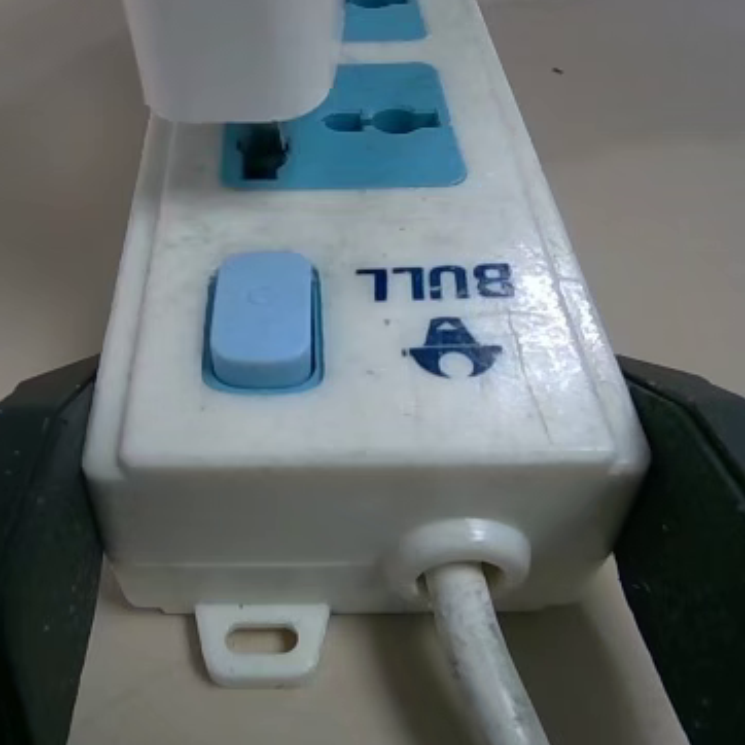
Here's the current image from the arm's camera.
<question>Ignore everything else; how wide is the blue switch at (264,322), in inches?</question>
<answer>0.5 in</answer>
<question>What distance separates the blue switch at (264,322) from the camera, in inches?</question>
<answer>It's roughly 3.4 in from the lens.</answer>
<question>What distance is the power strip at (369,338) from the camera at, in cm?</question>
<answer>It's 8.8 cm away.</answer>
